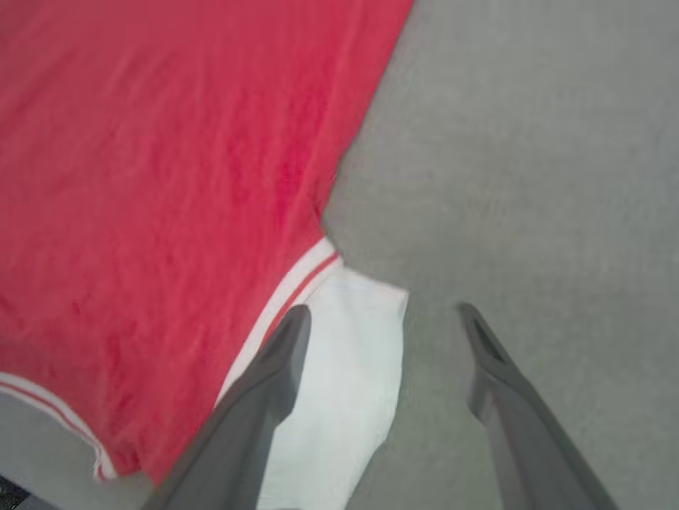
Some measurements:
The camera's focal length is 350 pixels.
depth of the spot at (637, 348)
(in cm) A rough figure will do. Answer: It's 18 cm away.
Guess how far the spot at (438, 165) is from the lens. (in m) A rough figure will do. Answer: The depth is 0.22 m.
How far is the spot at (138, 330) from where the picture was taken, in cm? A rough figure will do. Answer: That's 22 cm.
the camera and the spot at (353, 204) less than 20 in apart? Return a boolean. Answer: true
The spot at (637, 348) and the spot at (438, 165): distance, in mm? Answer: I get 159 mm.
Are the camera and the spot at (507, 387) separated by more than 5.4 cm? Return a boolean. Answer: true
